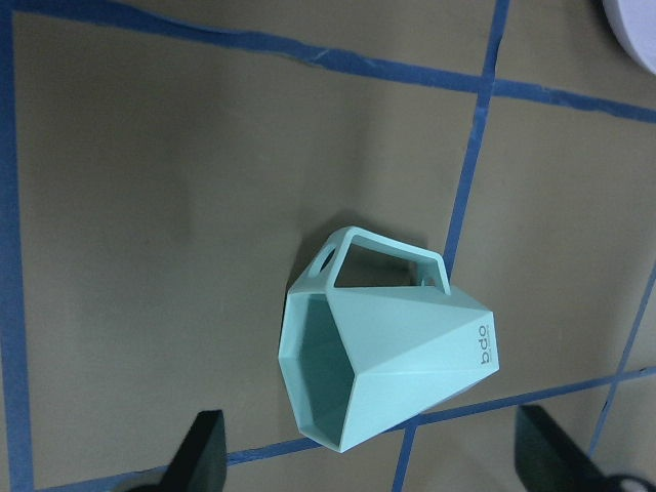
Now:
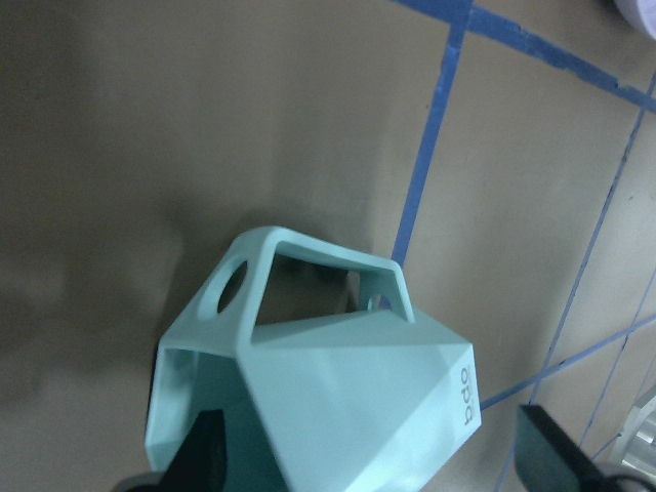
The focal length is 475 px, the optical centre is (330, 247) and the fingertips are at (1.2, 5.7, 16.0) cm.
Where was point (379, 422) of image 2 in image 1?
[409, 339]
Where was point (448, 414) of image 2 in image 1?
[465, 350]
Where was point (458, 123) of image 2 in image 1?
[493, 158]
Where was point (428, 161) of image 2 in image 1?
[469, 186]
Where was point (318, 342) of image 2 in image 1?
[377, 293]
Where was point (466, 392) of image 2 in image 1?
[484, 342]
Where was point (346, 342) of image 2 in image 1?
[394, 296]
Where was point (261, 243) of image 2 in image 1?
[344, 235]
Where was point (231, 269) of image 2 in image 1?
[327, 251]
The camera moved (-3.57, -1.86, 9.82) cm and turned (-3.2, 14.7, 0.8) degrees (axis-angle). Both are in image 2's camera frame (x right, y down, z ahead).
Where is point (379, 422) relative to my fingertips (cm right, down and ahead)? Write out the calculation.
Same point in image 1: (409, 339)
Lens distortion: small
With the camera's turn undone = (409, 339) rotated by (3.2, -14.7, -0.8) degrees = (287, 311)
Shift in y = 311 − 422 = -111 px
Pixels from centre = 311 − 247 = 64 px
Depth = (focal length × move down − pixels from centre × move ahead) / shift = (475 × (-1.86) − 64 × 9.82) / (-111) = (-883.5 − 628.48) / (-111) = -1511.98 / (-111) = 13.6 cm
Right of the camera = (x − centre x) × depth / focal length = (379 − 330) × 13.6 / 475 = 1.4 cm
Down from the camera = (y − centre y) × depth / focal length = (422 − 247) × 13.6 / 475 = 5.0 cm
From the fingertips = (right, down, depth) − fingertips = (1.4, 5.0, 13.6) − (1.2, 5.7, 16.0) = (0.2, -0.7, -2.4) cm
Is that point where the fingertips would close? maybe
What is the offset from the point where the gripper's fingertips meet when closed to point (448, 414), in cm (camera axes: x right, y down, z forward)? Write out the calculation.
Same point in image 1: (465, 350)
Lens distortion: small
With the camera's turn undone = (465, 350) rotated by (3.2, -14.7, -0.8) degrees = (340, 318)
Shift in x = 340 − 448 = -108 px
Pixels from centre = 340 − 330 = 10 px
Depth = (focal length × move right − pixels from centre × move ahead) / shift = (475 × (-3.57) − 10 × 9.82) / (-108) = (-1695.75 − 98.2) / (-108) = -1793.95 / (-108) = 16.6 cm
Right of the camera = (x − centre x) × depth / focal length = (448 − 330) × 16.6 / 475 = 4.1 cm
Down from the camera = (y − centre y) × depth / focal length = (414 − 247) × 16.6 / 475 = 5.8 cm
From the fingertips = (right, down, depth) − fingertips = (4.1, 5.8, 16.6) − (1.2, 5.7, 16.0) = (2.9, 0.1, 0.6) cm
Is that point where the fingertips would close? maybe
